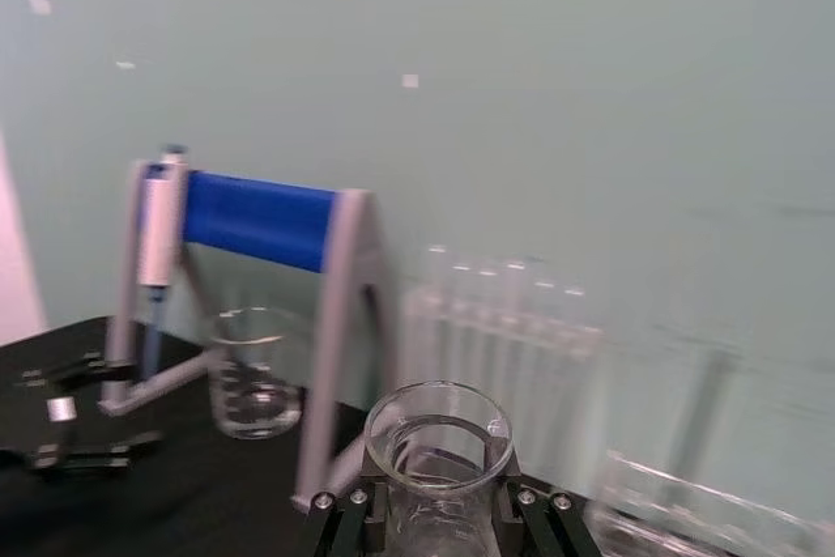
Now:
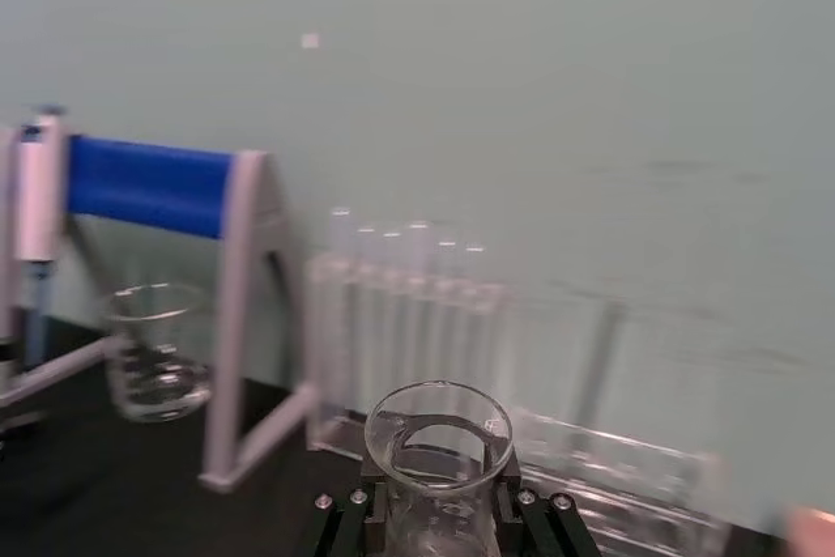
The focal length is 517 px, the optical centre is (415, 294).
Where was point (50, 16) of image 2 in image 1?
[178, 64]
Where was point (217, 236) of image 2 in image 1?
[319, 268]
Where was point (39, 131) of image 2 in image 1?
[164, 169]
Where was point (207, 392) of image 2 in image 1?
[296, 413]
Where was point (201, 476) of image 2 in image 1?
[294, 496]
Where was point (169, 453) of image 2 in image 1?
[262, 472]
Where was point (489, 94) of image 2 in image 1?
[591, 134]
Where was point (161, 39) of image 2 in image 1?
[272, 82]
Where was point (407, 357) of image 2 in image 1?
[494, 393]
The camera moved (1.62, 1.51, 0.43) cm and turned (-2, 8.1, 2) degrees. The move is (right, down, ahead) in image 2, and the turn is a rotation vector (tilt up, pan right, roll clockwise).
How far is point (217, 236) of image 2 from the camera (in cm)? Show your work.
In image 1: (319, 268)
Lens distortion: small
With the camera's turn undone = (319, 268) rotated by (2, -8.1, -2) degrees = (239, 253)
Parallax in x = 239 - 217 = 22 px
Pixels from centre = 239 - 415 = -176 px
Depth = (focal length · move right - pixels from centre · move ahead) / parallax = (517 · 1.62 - (-176) · 0.43) / 22 = (837.54 - (-75.68)) / 22 = 913.22 / 22 = 41.5 cm
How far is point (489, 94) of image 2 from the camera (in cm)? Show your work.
In image 1: (591, 134)
Lens distortion: small
With the camera's turn undone = (591, 134) rotated by (2, -8.1, -2) degrees = (508, 116)
Parallax in y = 116 - 94 = 22 px
Pixels from centre = 116 - 294 = -178 px
Depth = (focal length · move down - pixels from centre · move ahead) / parallax = (517 · 1.51 - (-178) · 0.43) / 22 = (780.67 - (-76.54)) / 22 = 857.21 / 22 = 39.0 cm
